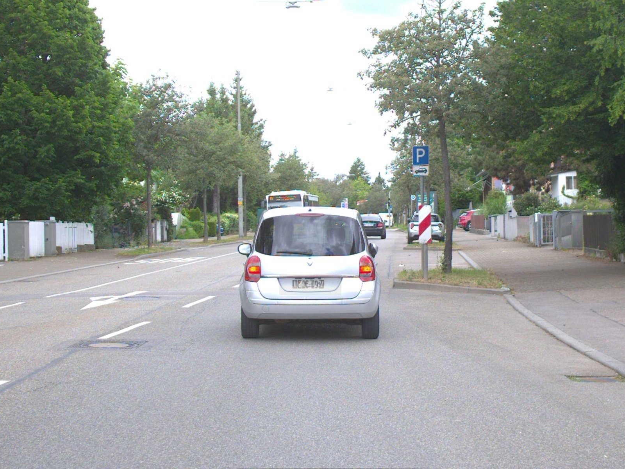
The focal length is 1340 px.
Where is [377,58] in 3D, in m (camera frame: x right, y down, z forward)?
(1.33, -3.60, 27.57)

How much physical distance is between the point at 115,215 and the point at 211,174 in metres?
7.21

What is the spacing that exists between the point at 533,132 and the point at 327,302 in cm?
1595

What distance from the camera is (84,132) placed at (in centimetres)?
4723

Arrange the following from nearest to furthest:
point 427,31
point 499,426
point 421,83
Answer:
1. point 499,426
2. point 421,83
3. point 427,31

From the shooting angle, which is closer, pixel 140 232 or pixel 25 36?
pixel 25 36

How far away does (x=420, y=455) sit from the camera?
860 centimetres

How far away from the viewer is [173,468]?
8260 mm

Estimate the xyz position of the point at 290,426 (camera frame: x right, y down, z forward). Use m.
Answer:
(-0.16, 1.37, 9.64)

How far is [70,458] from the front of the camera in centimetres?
853

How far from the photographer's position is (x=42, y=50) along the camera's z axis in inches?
1892

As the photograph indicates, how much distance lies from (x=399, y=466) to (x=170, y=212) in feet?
214

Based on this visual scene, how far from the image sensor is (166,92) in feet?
175

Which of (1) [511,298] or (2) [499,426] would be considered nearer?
(2) [499,426]

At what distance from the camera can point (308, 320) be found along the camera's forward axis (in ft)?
49.0

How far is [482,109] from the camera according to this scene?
85.7 feet

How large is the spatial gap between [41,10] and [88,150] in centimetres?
533

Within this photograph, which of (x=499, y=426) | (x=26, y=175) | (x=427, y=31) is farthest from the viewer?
(x=26, y=175)

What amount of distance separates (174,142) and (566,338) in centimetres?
3945

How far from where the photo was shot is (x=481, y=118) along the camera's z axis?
26.8 meters

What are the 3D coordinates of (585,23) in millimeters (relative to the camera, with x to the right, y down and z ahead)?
(5101, -3914, 24972)

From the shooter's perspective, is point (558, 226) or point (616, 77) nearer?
point (616, 77)

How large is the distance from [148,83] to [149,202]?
5.68m
